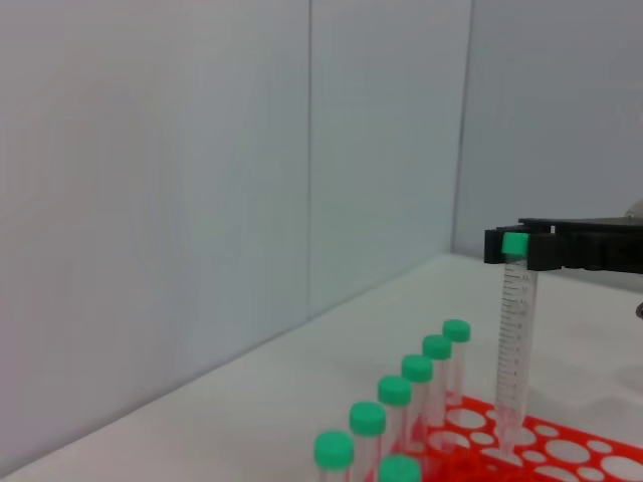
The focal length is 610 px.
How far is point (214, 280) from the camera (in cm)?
61.8
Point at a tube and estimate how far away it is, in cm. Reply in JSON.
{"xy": [516, 351], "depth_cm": 42.0}
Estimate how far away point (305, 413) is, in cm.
56.4
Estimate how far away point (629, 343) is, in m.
0.728
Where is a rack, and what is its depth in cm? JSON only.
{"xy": [563, 452], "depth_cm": 43.4}
